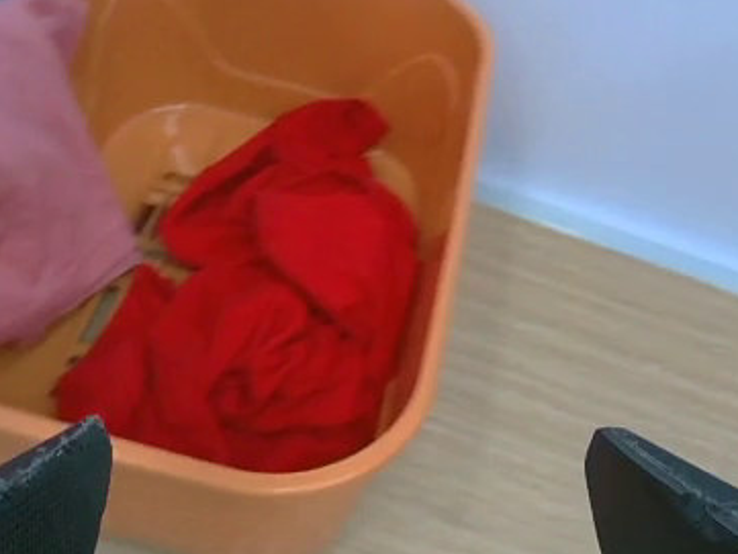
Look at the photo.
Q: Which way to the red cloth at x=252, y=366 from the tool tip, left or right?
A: Looks like left.
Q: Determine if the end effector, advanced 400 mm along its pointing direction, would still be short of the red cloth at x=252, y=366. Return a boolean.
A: false
